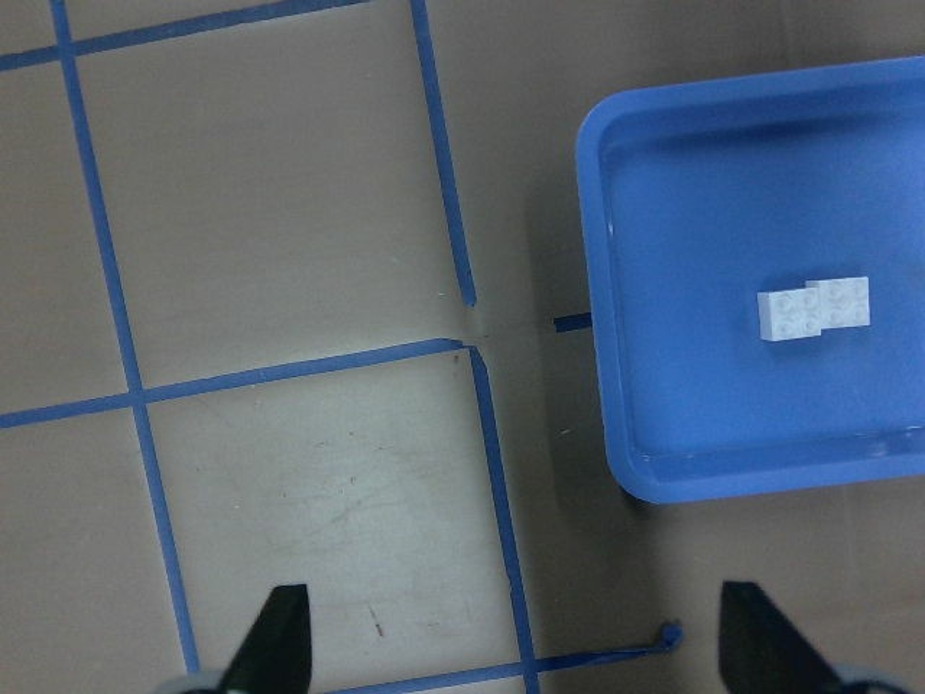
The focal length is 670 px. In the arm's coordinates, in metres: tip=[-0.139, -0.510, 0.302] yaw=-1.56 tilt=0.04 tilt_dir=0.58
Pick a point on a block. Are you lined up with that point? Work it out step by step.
Block: pixel (788, 314)
Where the gripper would land: (492, 397)
Gap right in the picture ~ 0.195 m
Gap up in the picture ~ 0.058 m
Picture right, in the arm's axes = (cos(yaw), sin(yaw)) = (cos(-1.56), sin(-1.56)) = (0.011, -1.000)
Picture up, in the arm's axes = (-sin(yaw), cos(yaw)) = (1.000, 0.011)
Move = gap right * picture right + gap up * picture up = 0.195 * (0.011, -1.000) + 0.058 * (1.000, 0.011) = (0.060, -0.194) m
Target = tip + move = (-0.139, -0.510) + (0.060, -0.194) = (-0.079, -0.704) m
Distance to move = sqrt(0.060**2 + (-0.194)**2) = 0.203 m
Lined up (within 0.02 m)? 0.203 >= 0.02, so no
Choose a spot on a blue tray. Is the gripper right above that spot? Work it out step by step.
Blue tray: pixel (727, 191)
Where the gripper would land: (492, 397)
Gap right in the picture ~ 0.161 m
Gap up in the picture ~ 0.141 m
Picture right, in the arm's axes = (cos(yaw), sin(yaw)) = (cos(-1.56), sin(-1.56)) = (0.011, -1.000)
Picture up, in the arm's axes = (-sin(yaw), cos(yaw)) = (1.000, 0.011)
Move = gap right * picture right + gap up * picture up = 0.161 * (0.011, -1.000) + 0.141 * (1.000, 0.011) = (0.143, -0.159) m
Target = tip + move = (-0.139, -0.510) + (0.143, -0.159) = (0.004, -0.669) m
Distance to move = sqrt(0.143**2 + (-0.159)**2) = 0.214 m
Lined up (within 0.02 m)? 0.214 >= 0.02, so no
